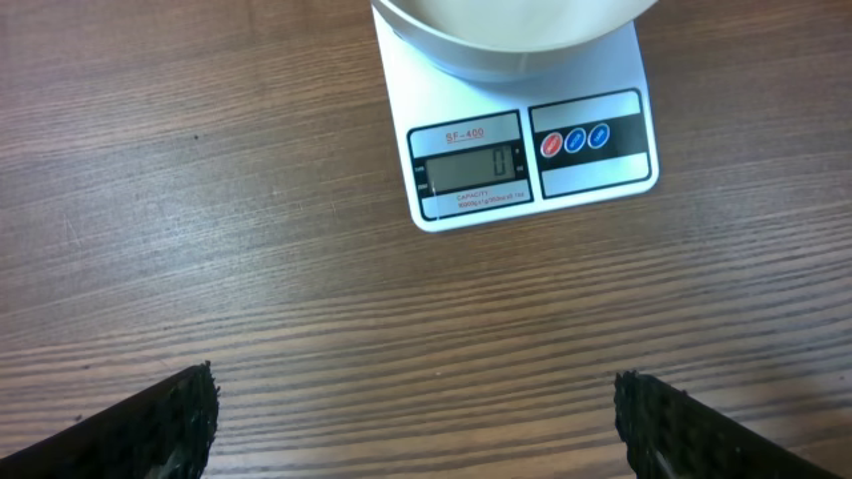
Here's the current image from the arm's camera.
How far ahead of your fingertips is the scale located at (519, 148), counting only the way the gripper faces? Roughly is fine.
About 184 millimetres along the axis.
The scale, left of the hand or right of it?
Right, that's it.
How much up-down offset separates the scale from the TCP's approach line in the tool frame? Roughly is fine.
A correction of 8 millimetres up.
